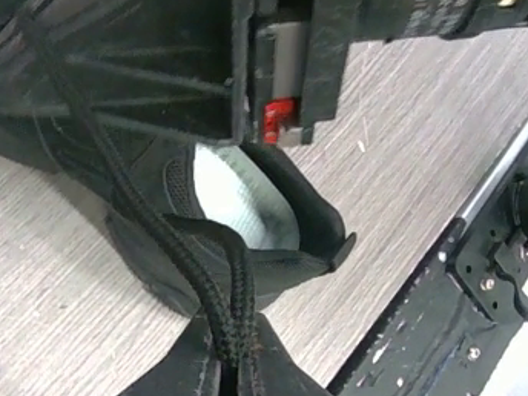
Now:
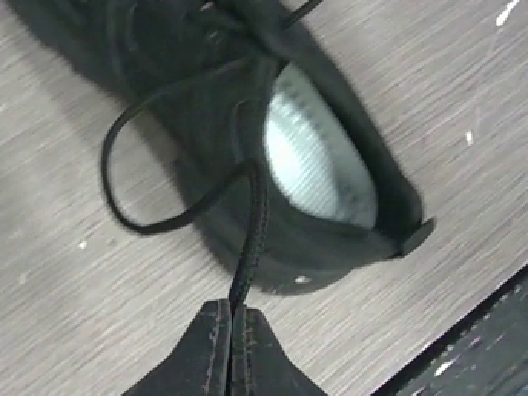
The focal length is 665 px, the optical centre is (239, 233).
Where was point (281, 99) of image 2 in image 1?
[204, 154]
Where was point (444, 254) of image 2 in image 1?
[360, 253]
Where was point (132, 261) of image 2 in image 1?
[85, 319]
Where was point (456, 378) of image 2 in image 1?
[391, 361]
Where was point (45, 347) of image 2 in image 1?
out of view
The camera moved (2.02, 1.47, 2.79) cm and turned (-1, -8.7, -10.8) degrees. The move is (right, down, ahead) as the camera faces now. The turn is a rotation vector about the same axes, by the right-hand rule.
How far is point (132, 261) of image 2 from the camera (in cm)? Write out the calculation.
In image 1: (85, 319)
Lens distortion: small
Corrected for the turn = (85, 319) rotated by (1, 8.7, 10.8) degrees = (176, 285)
Parallax in x = 176 − 132 = 44 px
Pixels from centre = 176 − 239 = -63 px
Depth = (focal length × move right − pixels from centre × move ahead) ÷ parallax = (665 × 2.02 − (-63) × 2.79) ÷ 44 = (1343.3 − (-175.77)) ÷ 44 = 1519.07 ÷ 44 = 34.5 cm
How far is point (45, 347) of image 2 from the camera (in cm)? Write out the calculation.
In image 1: out of view, so can't triangulate
Depth by eye ≈ 33.7 cm
